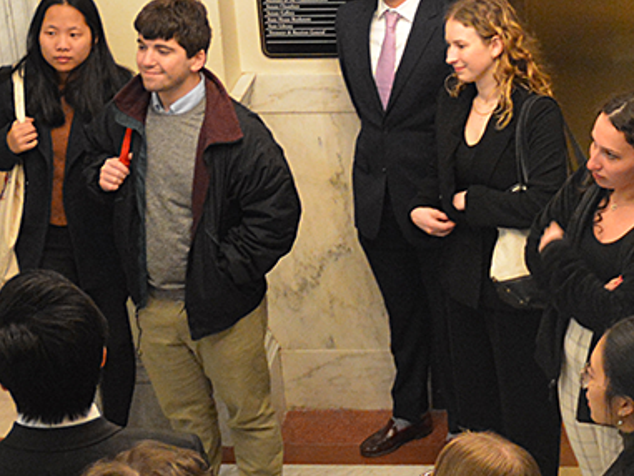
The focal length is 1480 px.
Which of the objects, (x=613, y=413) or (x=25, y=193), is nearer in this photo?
(x=613, y=413)

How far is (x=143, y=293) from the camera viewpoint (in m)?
5.23

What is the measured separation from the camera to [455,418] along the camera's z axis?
5.78m

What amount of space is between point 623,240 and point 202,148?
4.75 feet

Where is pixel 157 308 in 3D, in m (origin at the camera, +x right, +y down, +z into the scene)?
(-0.56, 0.25, 5.24)

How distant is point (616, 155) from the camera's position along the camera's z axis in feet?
14.0

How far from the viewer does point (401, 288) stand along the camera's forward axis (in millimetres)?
5921

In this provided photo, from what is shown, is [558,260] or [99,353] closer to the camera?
[99,353]

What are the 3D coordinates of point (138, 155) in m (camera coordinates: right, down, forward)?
(-0.61, -0.28, 5.11)

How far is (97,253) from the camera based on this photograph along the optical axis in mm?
5419

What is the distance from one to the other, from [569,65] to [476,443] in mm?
3593

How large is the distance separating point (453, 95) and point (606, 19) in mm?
1177

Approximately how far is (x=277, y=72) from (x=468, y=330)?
1.34m

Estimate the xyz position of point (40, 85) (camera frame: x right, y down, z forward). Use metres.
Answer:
(-0.99, -0.54, 5.38)

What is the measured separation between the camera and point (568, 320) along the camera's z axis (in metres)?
4.56

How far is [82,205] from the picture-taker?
5.33 metres

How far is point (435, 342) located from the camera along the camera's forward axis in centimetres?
599

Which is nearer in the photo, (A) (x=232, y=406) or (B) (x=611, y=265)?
(B) (x=611, y=265)

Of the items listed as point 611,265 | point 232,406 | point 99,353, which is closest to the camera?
point 99,353

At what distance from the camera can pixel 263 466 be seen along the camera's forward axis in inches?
213

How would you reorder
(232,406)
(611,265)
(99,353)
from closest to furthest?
(99,353)
(611,265)
(232,406)

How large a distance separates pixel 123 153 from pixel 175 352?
0.74m

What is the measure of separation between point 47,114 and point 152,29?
686mm
